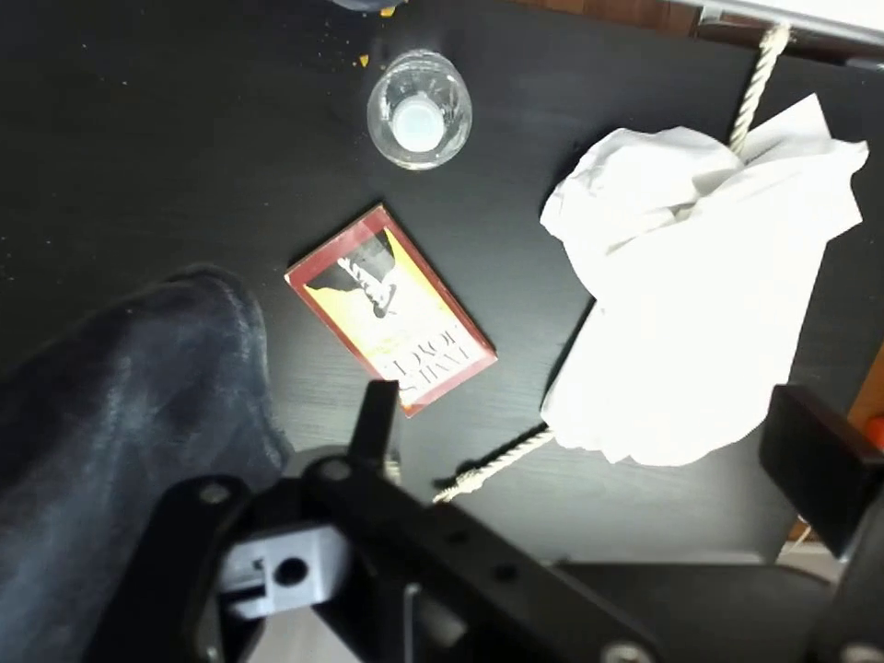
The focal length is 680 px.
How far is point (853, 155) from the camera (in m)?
0.563
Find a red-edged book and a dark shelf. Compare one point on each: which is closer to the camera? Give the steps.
Red-edged book: pixel (393, 314), depth: about 63.7 cm
Dark shelf: pixel (163, 166), depth: about 57.6 cm
Depths: 57.6 < 63.7
Closer: dark shelf
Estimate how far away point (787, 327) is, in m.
0.612
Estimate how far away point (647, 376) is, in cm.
66.1
